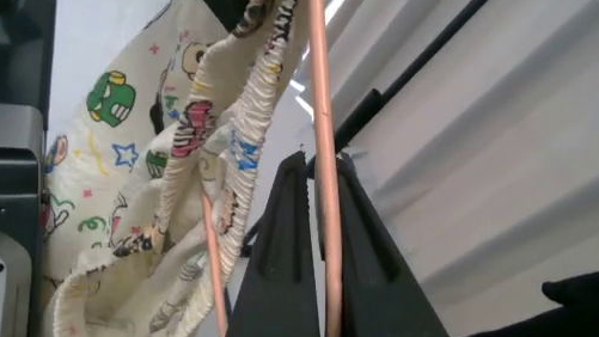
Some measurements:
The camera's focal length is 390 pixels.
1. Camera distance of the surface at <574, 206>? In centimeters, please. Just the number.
107.6
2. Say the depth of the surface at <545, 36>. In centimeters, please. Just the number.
113.4
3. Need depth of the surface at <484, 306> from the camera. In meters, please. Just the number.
1.282
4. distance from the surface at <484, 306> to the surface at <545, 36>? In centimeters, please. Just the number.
84.6
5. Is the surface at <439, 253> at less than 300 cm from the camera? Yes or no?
yes
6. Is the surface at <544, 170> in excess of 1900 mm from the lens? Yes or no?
no
